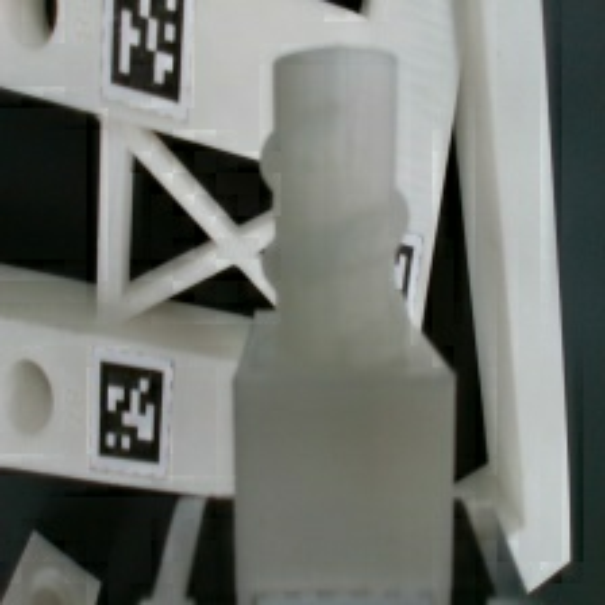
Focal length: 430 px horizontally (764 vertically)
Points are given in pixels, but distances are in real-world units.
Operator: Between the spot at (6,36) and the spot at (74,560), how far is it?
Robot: 4.8 inches
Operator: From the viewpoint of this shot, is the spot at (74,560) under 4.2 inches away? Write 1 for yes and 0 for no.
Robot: 0
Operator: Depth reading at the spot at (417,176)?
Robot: 6.1 inches
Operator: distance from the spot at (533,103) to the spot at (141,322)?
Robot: 5.6 inches
